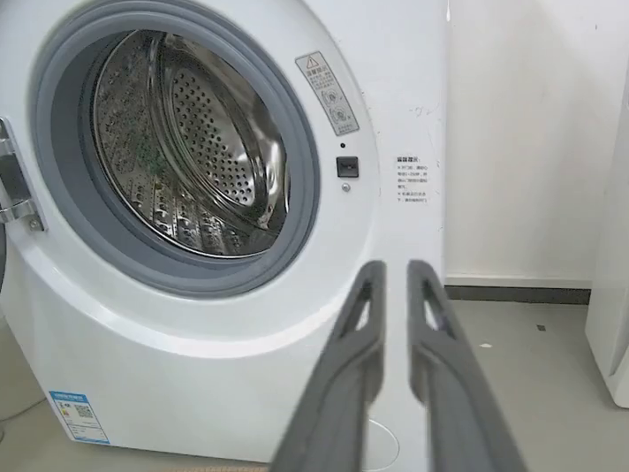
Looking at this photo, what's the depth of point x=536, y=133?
80.9 centimetres from the camera.
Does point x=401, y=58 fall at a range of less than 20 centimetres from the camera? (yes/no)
No.
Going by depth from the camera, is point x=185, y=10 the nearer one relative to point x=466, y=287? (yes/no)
Yes.
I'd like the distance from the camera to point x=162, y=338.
Somewhere near 61.9 centimetres.
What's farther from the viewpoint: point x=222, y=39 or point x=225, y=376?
Point x=225, y=376 is more distant.
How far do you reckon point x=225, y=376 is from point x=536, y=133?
That's roughly 71.1 centimetres.
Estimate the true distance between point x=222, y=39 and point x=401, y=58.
Straight line: 17.4 centimetres.
